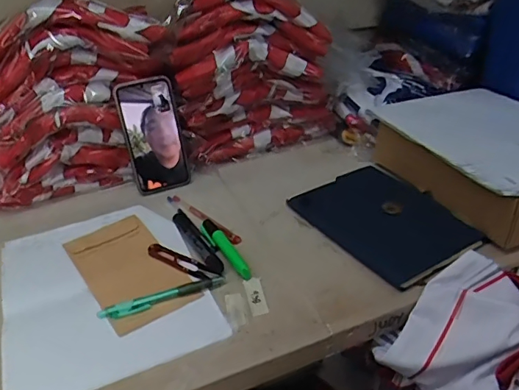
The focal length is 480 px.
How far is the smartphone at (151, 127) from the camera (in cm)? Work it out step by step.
Edges: (141, 79), (169, 189)
Actual size across the line of sight ≈ 16.8 cm
Size in the image = √((169 - 141)² + (189 - 79)²) = 114 px
Depth = focal length × actual size / size in the image = 480 × 16.8 / 114 = 70.7 cm
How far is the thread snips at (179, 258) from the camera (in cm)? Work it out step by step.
Edges: (150, 244), (221, 276)
Actual size across the line of sight ≈ 9.4 cm
Size in the image = √((221 - 150)² + (276 - 244)²) = 78 px
Depth = focal length × actual size / size in the image = 480 × 9.4 / 78 = 57.8 cm
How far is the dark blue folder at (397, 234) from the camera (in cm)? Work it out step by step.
Edges: (287, 200), (484, 238)
Actual size across the line of sight ≈ 26.6 cm
Size in the image = √((484 - 287)² + (238 - 200)²) = 201 px
Depth = focal length × actual size / size in the image = 480 × 26.6 / 201 = 63.5 cm
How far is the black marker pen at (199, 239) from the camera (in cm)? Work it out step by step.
Edges: (174, 214), (223, 272)
Actual size across the line of sight ≈ 9.7 cm
Size in the image = √((223 - 174)² + (272 - 214)²) = 76 px
Depth = focal length × actual size / size in the image = 480 × 9.7 / 76 = 61.3 cm
